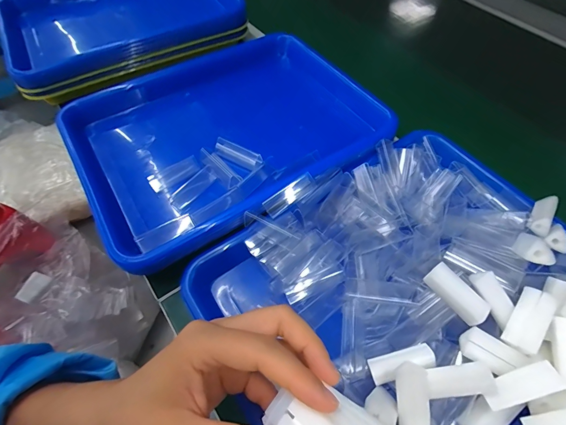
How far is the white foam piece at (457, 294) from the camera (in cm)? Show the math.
Endpoints: (431, 269), (484, 320)
True size ≈ 5.5 cm
Size in pixels = sqrt((484 - 431)^2 + (320 - 269)^2) = 74 px
Focal length ≈ 320 px
Depth = focal length * true size / size in pixels = 320 * 5.5 / 74 = 23.8 cm
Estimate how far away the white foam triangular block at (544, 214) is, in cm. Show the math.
Endpoints: (554, 195), (540, 237)
True size ≈ 4.0 cm
Size in pixels = sqrt((554 - 540)^2 + (237 - 195)^2) = 44 px
Depth = focal length * true size / size in pixels = 320 * 4.0 / 44 = 29.1 cm
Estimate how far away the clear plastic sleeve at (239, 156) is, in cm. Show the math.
Endpoints: (215, 144), (262, 164)
True size ≈ 6.0 cm
Size in pixels = sqrt((262 - 215)^2 + (164 - 144)^2) = 51 px
Depth = focal length * true size / size in pixels = 320 * 6.0 / 51 = 37.6 cm
